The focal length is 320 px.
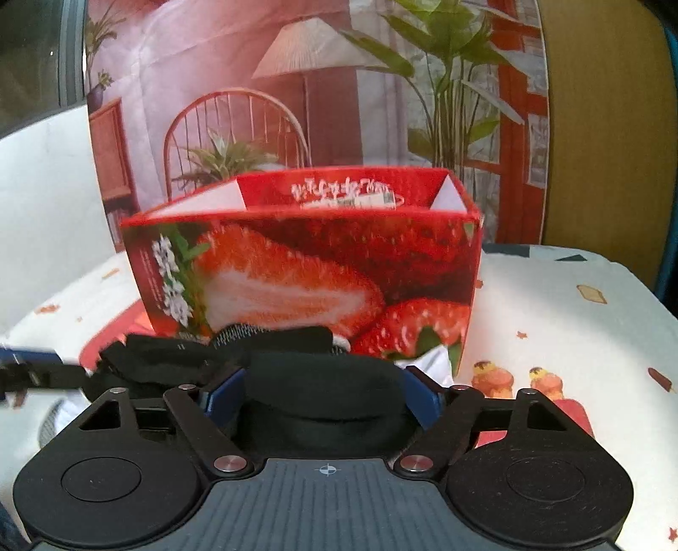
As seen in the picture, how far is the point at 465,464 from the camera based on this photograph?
5.3cm

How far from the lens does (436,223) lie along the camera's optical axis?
17.5cm

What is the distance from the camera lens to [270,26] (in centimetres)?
49.2

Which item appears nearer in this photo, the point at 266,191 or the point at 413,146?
the point at 266,191

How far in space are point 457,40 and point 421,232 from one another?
21.75 inches

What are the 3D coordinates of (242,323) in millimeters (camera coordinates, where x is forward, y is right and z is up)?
(260, -70, -23)

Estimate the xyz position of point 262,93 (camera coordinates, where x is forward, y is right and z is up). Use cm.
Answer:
(58.1, -13.8, 44.2)

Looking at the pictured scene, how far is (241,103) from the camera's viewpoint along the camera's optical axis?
604mm

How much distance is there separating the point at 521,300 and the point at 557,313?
0.162 ft

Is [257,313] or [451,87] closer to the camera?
[257,313]

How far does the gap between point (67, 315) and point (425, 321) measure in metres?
0.497

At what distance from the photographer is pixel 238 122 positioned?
0.629 metres

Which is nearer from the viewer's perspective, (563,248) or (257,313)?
(257,313)

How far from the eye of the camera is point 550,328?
10.50 inches

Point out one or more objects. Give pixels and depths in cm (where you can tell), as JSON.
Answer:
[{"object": "red strawberry box", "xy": [305, 271], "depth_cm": 21.8}, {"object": "black cloth", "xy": [322, 392]}]

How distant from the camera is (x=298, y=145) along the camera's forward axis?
0.628 metres

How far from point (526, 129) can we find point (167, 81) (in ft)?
2.778

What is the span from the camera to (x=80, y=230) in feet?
3.092
